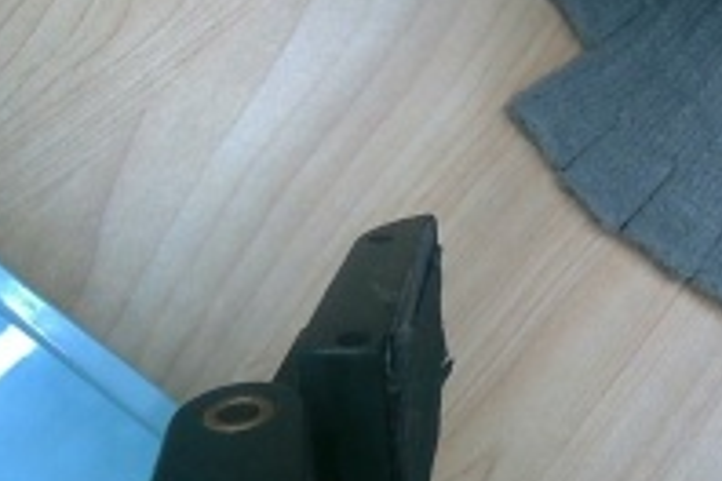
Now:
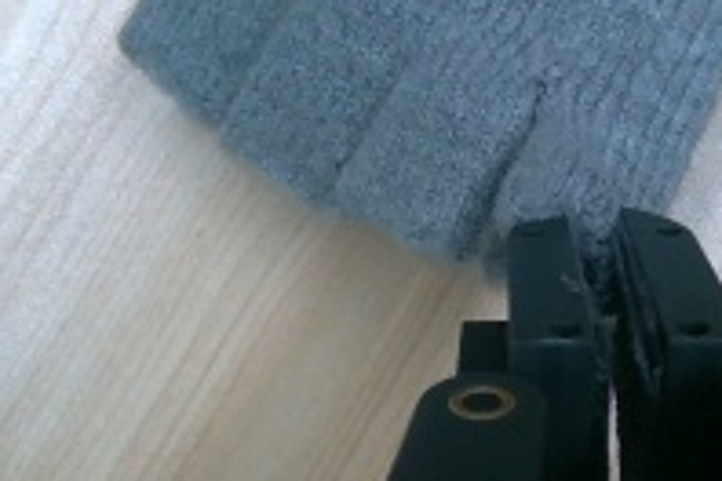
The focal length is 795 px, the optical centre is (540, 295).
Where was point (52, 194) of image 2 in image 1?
[448, 199]
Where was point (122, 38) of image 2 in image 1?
[509, 116]
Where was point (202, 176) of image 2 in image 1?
[537, 203]
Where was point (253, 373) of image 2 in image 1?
[550, 328]
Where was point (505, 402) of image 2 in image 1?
on the gripper
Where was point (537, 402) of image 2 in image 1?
on the gripper
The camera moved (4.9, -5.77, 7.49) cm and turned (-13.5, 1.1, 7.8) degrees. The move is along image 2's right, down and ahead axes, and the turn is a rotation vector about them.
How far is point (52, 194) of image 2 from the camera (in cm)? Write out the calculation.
Same point in image 1: (448, 199)
Lens distortion: small
With the camera's turn undone = (448, 199) rotated by (13.5, -1.1, -7.8) degrees = (401, 15)
Disparity in x = 401 − 52 = 349 px
Pixels from centre = 401 − 540 = -139 px
Depth = (focal length × move right − pixels from centre × move ahead) / disparity = (795 × 4.9 − (-139) × 7.49) / 349 = (3895.5 − (-1041.11)) / 349 = 4936.61 / 349 = 14.1 cm
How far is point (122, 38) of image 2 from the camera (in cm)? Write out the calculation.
Same point in image 1: (509, 116)
Lens distortion: small
With the camera's turn undone = (509, 116) rotated by (13.5, -1.1, -7.8) degrees = (451, -88)
Disparity in x = 451 − 122 = 329 px
Pixels from centre = 451 − 540 = -89 px
Depth = (focal length × move right − pixels from centre × move ahead) / disparity = (795 × 4.9 − (-89) × 7.49) / 329 = (3895.5 − (-666.61)) / 329 = 4562.11 / 329 = 13.9 cm
